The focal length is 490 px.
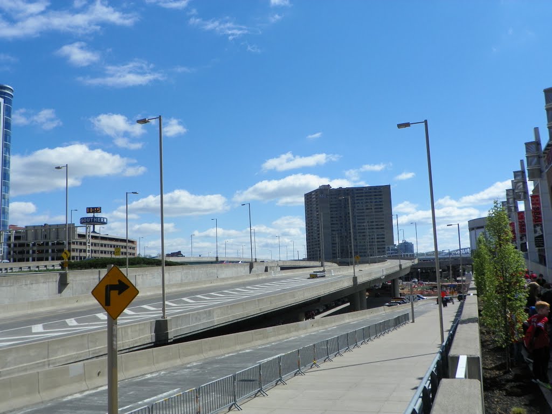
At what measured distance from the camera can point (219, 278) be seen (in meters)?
54.7

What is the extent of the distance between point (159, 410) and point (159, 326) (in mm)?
12754

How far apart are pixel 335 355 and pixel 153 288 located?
25.4 m

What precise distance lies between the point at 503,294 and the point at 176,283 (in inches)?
1395

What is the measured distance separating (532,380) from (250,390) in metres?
7.50

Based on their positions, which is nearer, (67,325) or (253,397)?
(253,397)

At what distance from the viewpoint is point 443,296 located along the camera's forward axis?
6000 centimetres

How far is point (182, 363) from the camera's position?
63.3 feet

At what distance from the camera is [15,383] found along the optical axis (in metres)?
12.7

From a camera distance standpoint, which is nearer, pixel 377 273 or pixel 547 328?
pixel 547 328

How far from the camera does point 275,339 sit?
1087 inches

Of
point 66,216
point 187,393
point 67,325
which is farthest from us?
point 66,216

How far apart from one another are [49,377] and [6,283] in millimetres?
21202

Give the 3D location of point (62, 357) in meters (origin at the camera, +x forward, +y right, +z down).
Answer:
(17.23, -7.54, 5.30)

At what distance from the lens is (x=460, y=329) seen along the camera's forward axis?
563 inches

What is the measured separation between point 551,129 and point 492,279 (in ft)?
66.4

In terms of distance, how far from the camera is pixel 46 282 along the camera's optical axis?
114 feet

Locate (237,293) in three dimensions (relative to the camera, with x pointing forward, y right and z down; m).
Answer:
(43.88, -3.41, 7.74)

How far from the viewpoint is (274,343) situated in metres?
26.4

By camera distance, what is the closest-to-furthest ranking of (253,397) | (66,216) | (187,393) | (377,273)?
(187,393) → (253,397) → (66,216) → (377,273)

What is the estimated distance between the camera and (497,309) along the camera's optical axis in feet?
52.3

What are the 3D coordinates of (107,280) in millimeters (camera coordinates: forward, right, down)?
(6844, -2359, 1034)

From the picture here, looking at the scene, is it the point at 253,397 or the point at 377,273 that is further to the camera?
the point at 377,273
